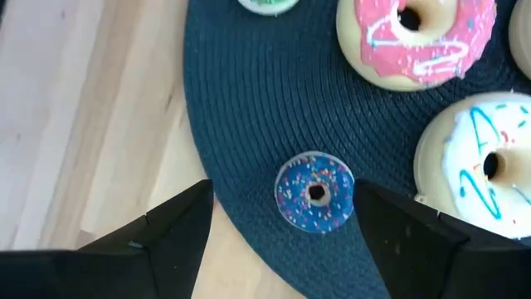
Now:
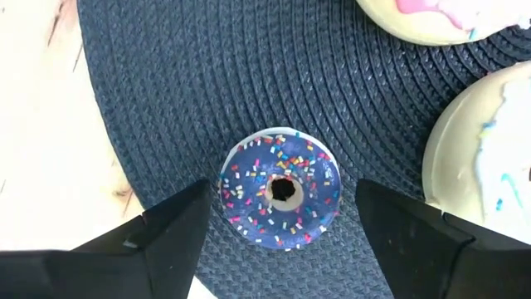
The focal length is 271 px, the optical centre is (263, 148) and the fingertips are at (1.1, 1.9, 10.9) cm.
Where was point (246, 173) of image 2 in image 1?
[292, 182]
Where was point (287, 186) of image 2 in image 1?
[319, 189]
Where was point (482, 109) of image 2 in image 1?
[443, 129]
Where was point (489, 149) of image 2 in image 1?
[450, 156]
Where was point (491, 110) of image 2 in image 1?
[448, 130]
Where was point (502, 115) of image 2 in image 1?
[455, 133]
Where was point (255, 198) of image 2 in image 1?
[299, 198]
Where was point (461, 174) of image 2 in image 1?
[435, 173]
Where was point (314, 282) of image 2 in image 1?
[346, 261]
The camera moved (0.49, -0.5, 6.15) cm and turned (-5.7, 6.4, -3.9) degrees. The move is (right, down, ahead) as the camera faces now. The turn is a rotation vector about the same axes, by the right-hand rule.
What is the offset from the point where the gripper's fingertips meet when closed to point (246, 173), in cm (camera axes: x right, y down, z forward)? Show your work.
In image 1: (292, 182)
Lens distortion: small
With the camera's turn undone = (292, 182) rotated by (5.7, -6.4, 3.9) degrees = (260, 156)
Disparity in y = 156 − 173 = -17 px
Pixels from centre = 156 − 148 = 8 px
Depth = (focal length × move down − pixels from centre × move ahead) ÷ disparity = (271 × (-0.5) − 8 × 6.15) ÷ (-17) = (-135.5 − 49.2) ÷ (-17) = -184.7 ÷ (-17) = 10.9 cm
Right of the camera = (x − centre x) × depth ÷ focal length = (246 − 263) × 10.9 ÷ 271 = -0.7 cm
Down from the camera = (y − centre y) × depth ÷ focal length = (173 − 148) × 10.9 ÷ 271 = 1.0 cm
From the fingertips = (right, down, depth) − fingertips = (-0.7, 1.0, 10.9) − (1.1, 1.9, 10.9) = (-1.8, -0.9, 0.0) cm
Between the fingers? yes
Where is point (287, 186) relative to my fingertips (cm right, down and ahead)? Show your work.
In image 1: (319, 189)
Lens distortion: small
With the camera's turn undone = (319, 189) rotated by (5.7, -6.4, 3.9) degrees = (286, 164)
Disparity in y = 164 − 186 = -22 px
Pixels from centre = 164 − 148 = 16 px
Depth = (focal length × move down − pixels from centre × move ahead) ÷ disparity = (271 × (-0.5) − 16 × 6.15) ÷ (-22) = (-135.5 − 98.4) ÷ (-22) = -233.9 ÷ (-22) = 10.6 cm
Right of the camera = (x − centre x) × depth ÷ focal length = (287 − 263) × 10.6 ÷ 271 = 0.9 cm
Down from the camera = (y − centre y) × depth ÷ focal length = (186 − 148) × 10.6 ÷ 271 = 1.5 cm
From the fingertips = (right, down, depth) − fingertips = (0.9, 1.5, 10.6) − (1.1, 1.9, 10.9) = (-0.2, -0.4, -0.3) cm
Between the fingers? yes
